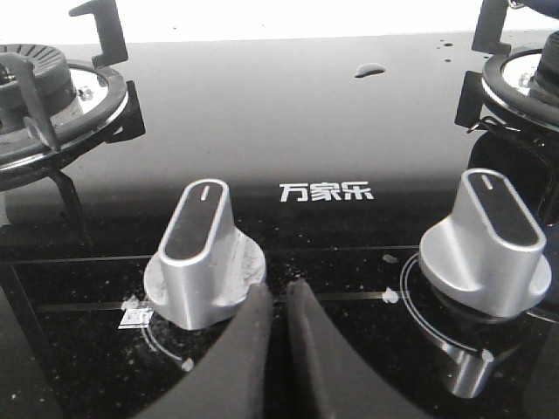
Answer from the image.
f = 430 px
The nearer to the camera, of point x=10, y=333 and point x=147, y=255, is point x=10, y=333.
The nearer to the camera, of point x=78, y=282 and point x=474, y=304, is point x=474, y=304.
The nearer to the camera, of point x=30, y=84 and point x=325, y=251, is point x=325, y=251.
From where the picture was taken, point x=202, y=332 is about 6.0 inches away.
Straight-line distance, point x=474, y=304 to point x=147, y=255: 5.1 inches.
